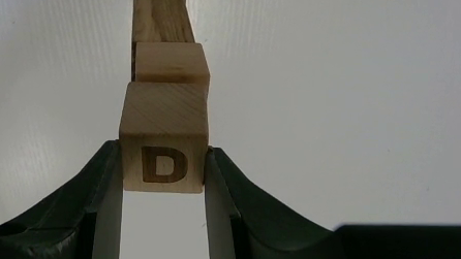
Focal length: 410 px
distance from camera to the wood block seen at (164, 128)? Maybe 13.4 centimeters.
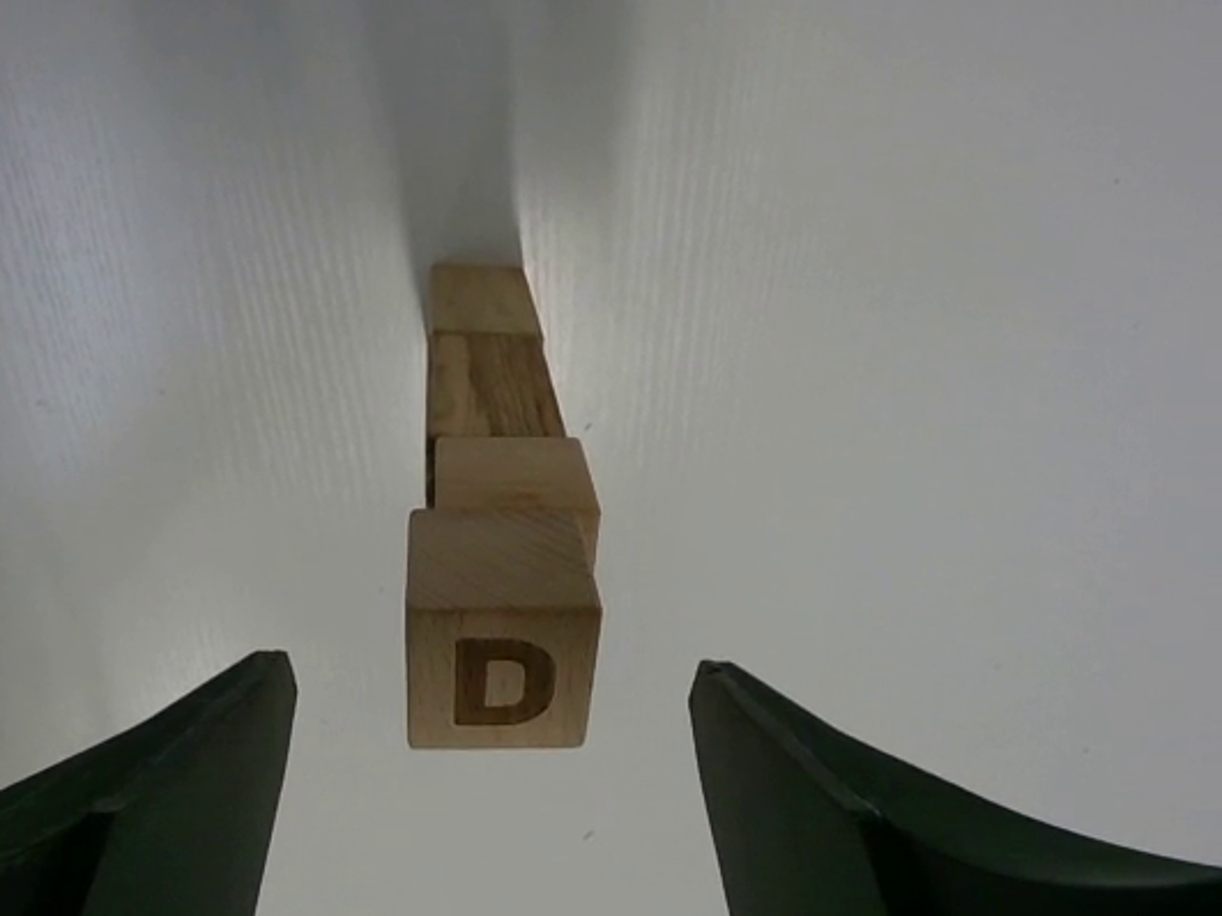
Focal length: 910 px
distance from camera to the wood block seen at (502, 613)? Maybe 13.6 centimeters.
